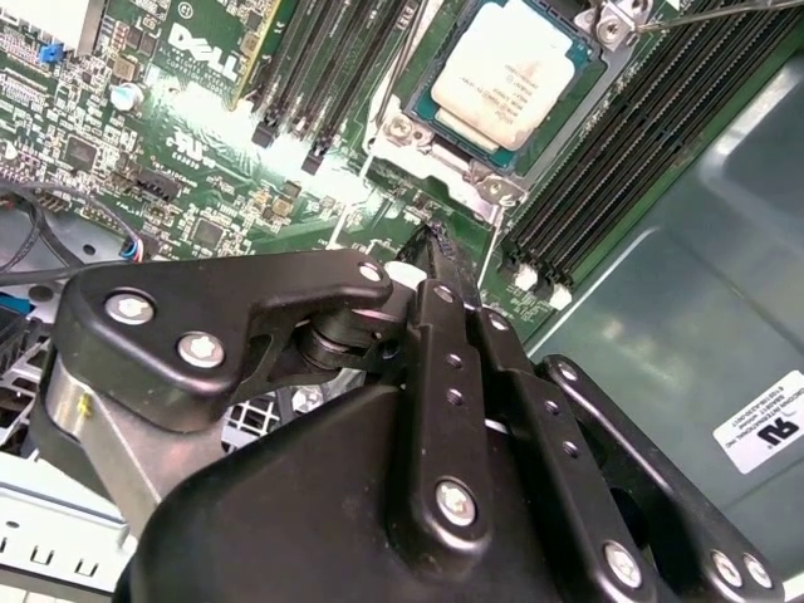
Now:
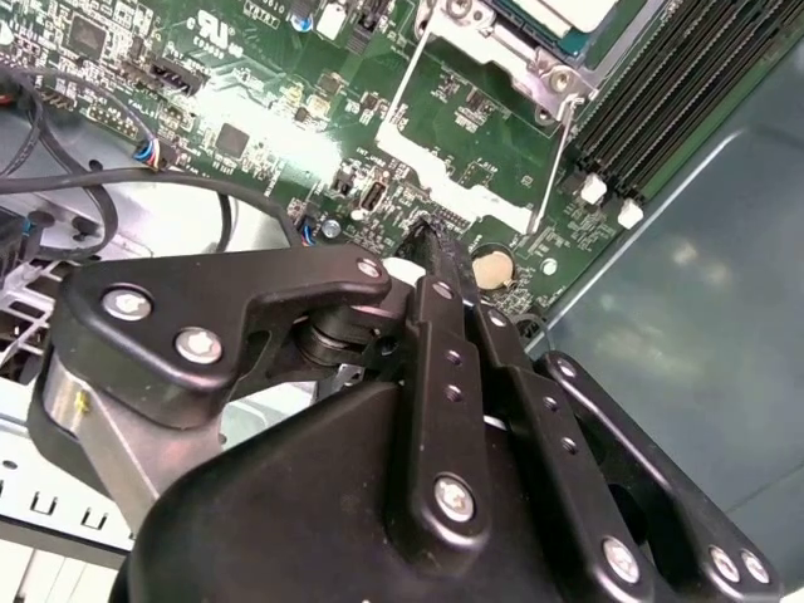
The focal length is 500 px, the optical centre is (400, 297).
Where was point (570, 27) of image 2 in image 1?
[498, 146]
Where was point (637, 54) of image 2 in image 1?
[561, 164]
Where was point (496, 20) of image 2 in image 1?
[434, 139]
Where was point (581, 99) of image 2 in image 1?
[512, 202]
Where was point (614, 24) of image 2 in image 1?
[538, 142]
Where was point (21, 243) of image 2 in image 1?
[23, 339]
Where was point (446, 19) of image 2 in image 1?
[389, 141]
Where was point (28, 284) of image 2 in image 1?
[29, 360]
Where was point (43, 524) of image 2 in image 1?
[41, 572]
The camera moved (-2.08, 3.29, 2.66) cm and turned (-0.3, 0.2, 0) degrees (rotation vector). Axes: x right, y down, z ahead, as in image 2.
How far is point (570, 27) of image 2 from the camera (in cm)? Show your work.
In image 1: (498, 146)
Lens distortion: small
With the camera's turn undone = (498, 146) rotated by (0.3, -0.2, 0) degrees = (496, 143)
Disparity in y = 143 - 27 = 116 px
Pixels from centre = 143 - 297 = -154 px
Depth = (focal length · move down - pixels from centre · move ahead) / disparity = (500 · 3.29 - (-154) · 2.66) / 116 = (1645 - (-409.64)) / 116 = 2054.64 / 116 = 17.7 cm
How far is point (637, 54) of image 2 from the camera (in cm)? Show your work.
In image 1: (561, 164)
Lens distortion: small
With the camera's turn undone = (561, 164) rotated by (0.3, -0.2, 0) degrees = (559, 161)
Disparity in y = 161 - 54 = 107 px
Pixels from centre = 161 - 297 = -136 px
Depth = (focal length · move down - pixels from centre · move ahead) / disparity = (500 · 3.29 - (-136) · 2.66) / 107 = (1645 - (-361.76)) / 107 = 2006.76 / 107 = 18.8 cm
